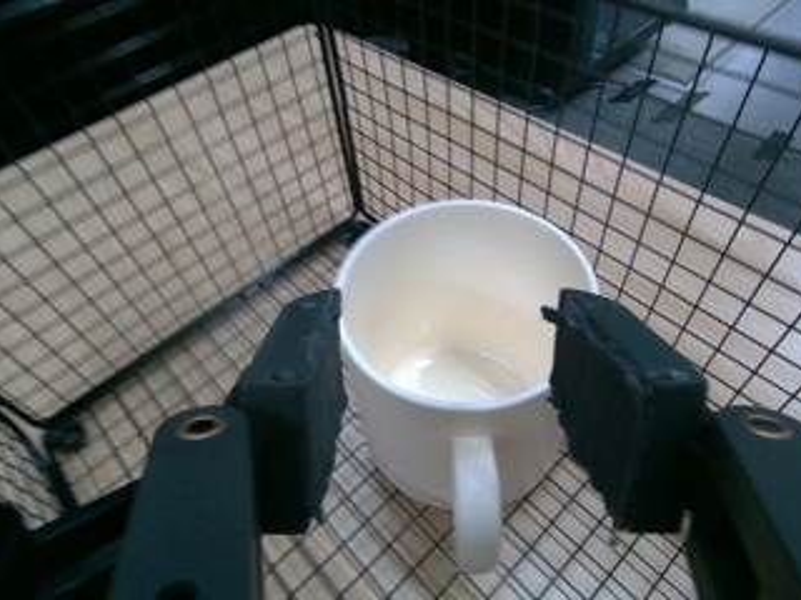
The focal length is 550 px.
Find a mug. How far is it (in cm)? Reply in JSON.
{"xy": [451, 311], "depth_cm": 22.6}
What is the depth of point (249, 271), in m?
0.316
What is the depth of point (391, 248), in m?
0.198
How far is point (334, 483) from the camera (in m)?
0.227
